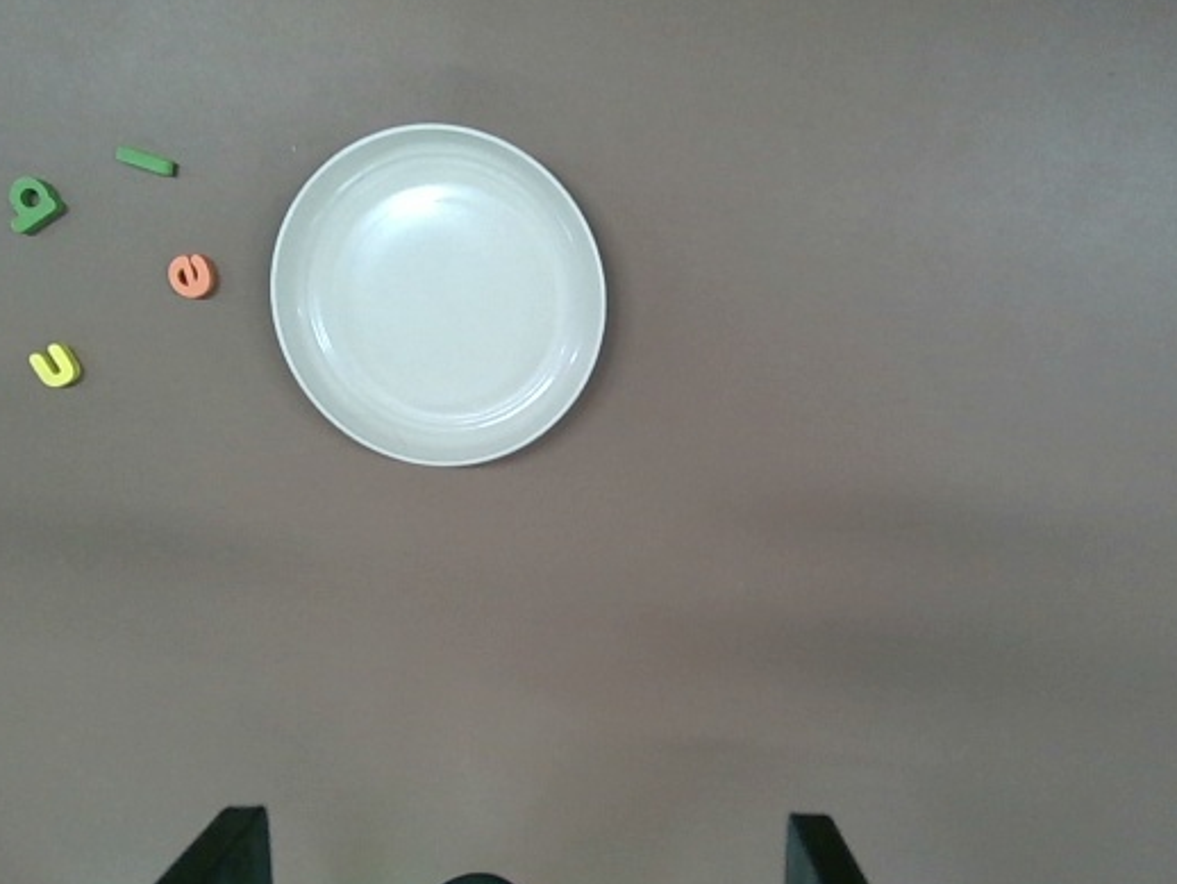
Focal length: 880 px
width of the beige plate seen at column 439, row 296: 20.1 centimetres
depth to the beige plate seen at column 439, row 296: 54.2 centimetres
